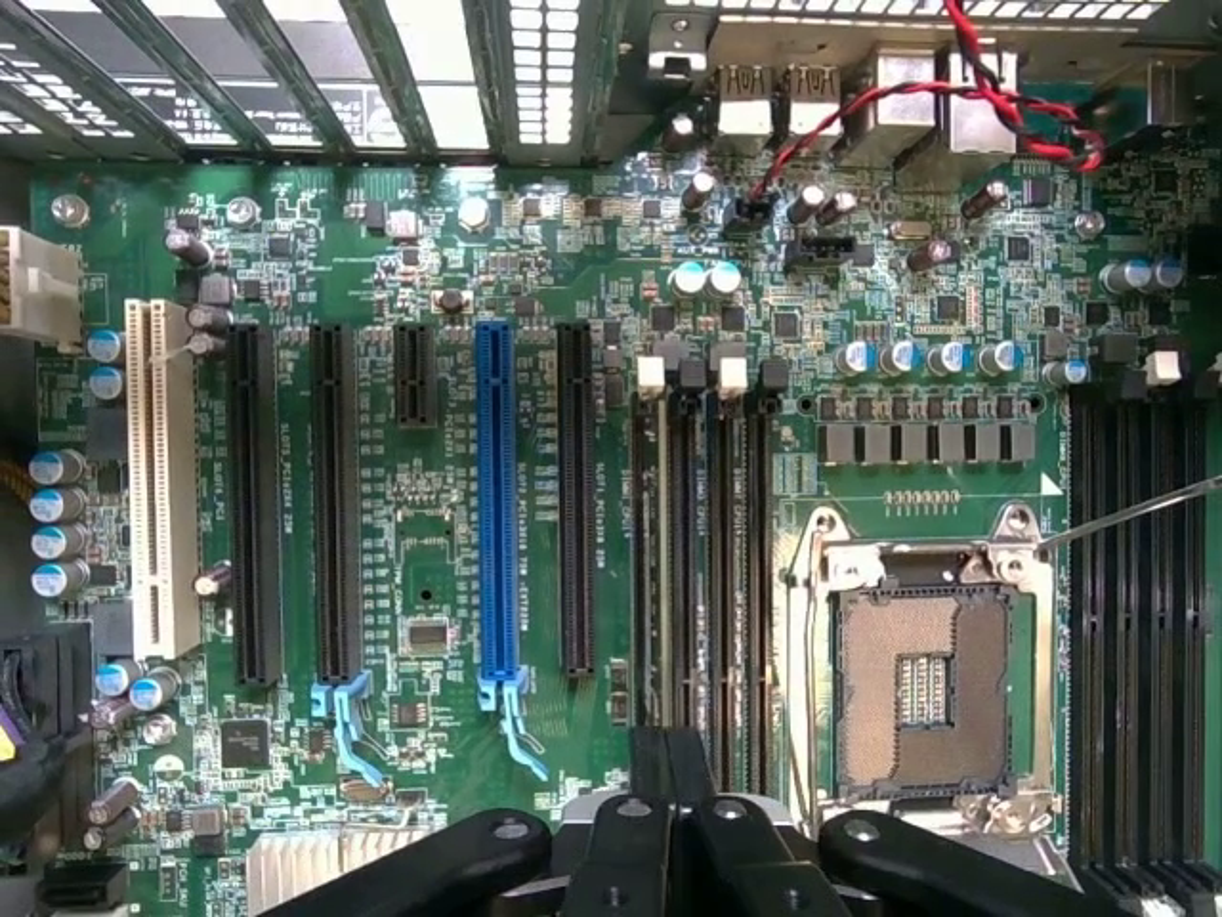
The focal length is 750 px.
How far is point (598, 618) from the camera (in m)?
0.203
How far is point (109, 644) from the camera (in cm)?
19.0
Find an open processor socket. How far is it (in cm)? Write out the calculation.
Location: (930, 682)
Edges: (781, 668), (1053, 668)
Size in the image = 1053 - 781 = 272 px
Physical size ≈ 8.0 cm
Distance = focal length * physical size / size in the image = 750 * 8.0 / 272 = 22.1 cm
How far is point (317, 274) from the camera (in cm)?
19.5
